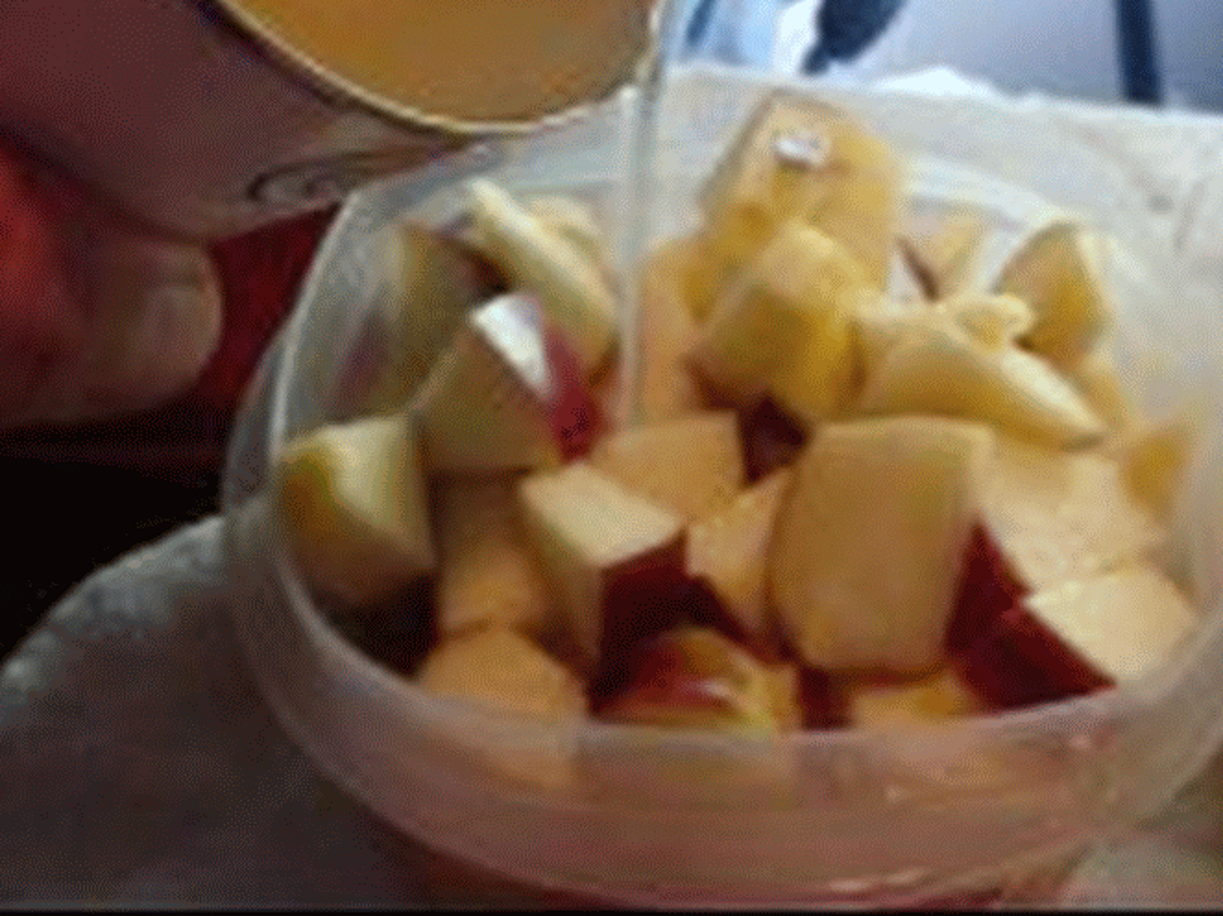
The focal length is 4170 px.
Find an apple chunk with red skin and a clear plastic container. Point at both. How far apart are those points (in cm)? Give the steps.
Apple chunk with red skin: pixel (876, 542), depth ≈ 49.2 cm
Clear plastic container: pixel (802, 780), depth ≈ 47.1 cm
Difference across the image ≈ 2.7 cm
Depth difference = 49.2 - 47.1 = 2.1 cm
Distance = √(difference across the image² + depth difference²) = √(2.7² + 2.1²) = 3.4 cm
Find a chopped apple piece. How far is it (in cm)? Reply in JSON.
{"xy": [978, 388], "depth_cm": 50.3}
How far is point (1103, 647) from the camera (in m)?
0.489
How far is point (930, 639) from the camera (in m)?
0.494
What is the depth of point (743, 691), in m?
0.486
